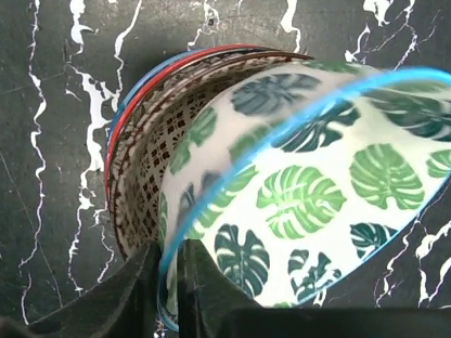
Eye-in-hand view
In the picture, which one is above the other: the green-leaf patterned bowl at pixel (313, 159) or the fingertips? the green-leaf patterned bowl at pixel (313, 159)
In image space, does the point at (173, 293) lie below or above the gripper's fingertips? below
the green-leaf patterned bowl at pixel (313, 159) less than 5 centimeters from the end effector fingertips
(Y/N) N
